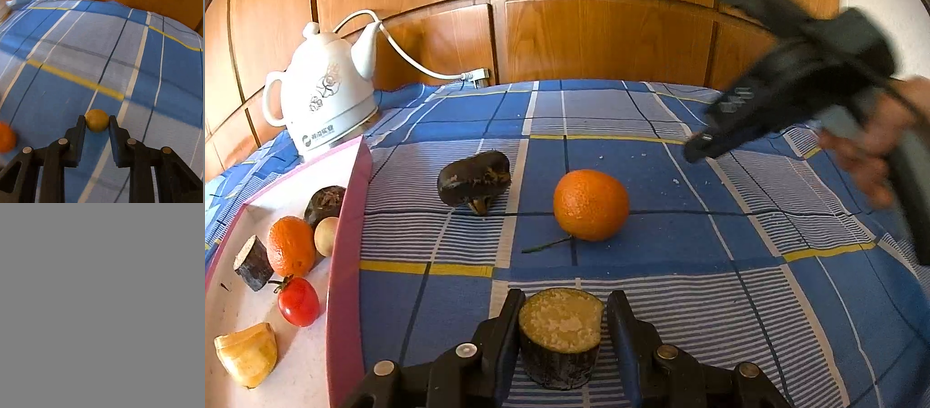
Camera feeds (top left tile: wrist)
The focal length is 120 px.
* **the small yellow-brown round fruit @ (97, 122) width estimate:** 0.9in
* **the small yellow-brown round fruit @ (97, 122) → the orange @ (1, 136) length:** 4.6in
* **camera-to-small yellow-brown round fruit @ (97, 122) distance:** 4.2in
